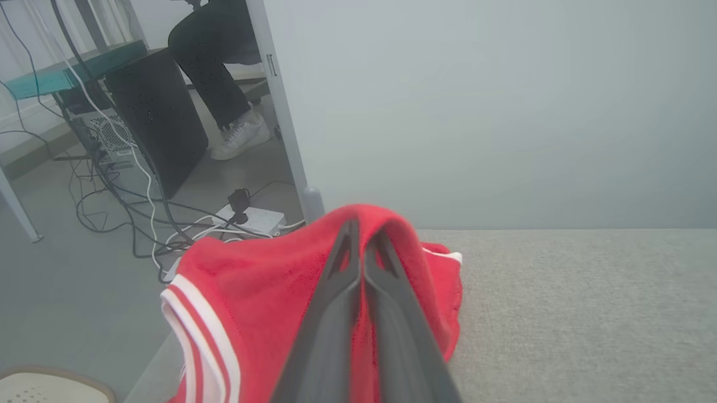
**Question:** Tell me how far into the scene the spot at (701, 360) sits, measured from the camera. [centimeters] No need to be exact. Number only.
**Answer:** 19

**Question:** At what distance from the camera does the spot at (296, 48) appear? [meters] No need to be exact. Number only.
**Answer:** 0.44

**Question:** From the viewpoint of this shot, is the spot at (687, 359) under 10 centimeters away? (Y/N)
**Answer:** N.

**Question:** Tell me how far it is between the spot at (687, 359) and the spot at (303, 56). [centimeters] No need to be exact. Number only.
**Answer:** 49

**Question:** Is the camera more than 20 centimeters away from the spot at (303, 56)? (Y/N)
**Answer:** Y.

